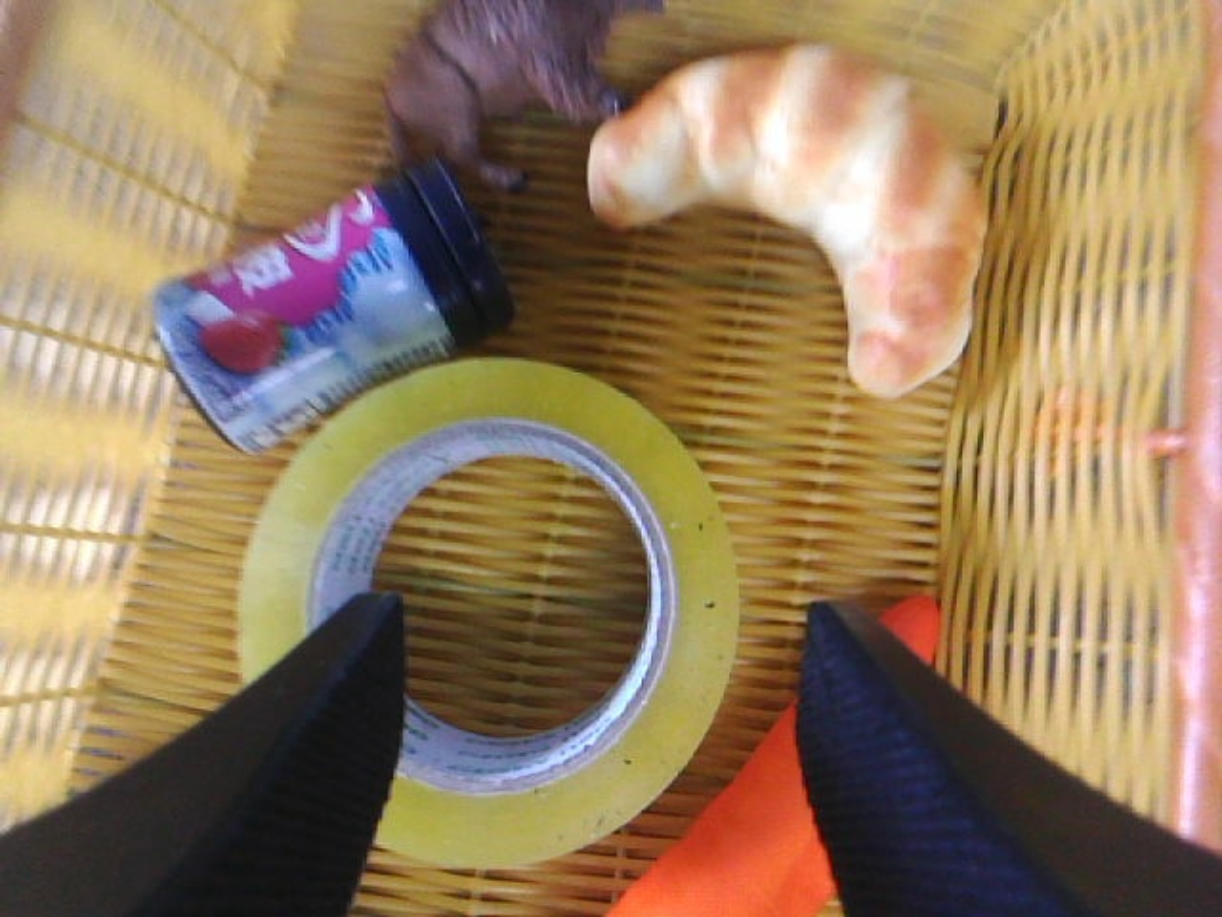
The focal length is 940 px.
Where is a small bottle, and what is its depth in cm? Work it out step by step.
Position in the image: (325, 314)
Endpoints: (180, 383), (482, 235)
Span in pixels = √((482 - 180)² + (383 - 235)²) = 336 px
Physical span ≈ 7.8 cm
Distance = focal length × physical span / span in pixels = 940 × 7.8 / 336 = 21.8 cm
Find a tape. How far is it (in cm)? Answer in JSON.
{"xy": [501, 602], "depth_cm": 26.1}
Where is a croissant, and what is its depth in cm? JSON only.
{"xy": [820, 165], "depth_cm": 24.4}
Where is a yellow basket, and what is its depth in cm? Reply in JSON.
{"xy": [1070, 384], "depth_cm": 24.0}
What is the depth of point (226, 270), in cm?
22.9
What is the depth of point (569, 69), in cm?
25.4
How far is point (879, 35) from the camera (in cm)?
27.6
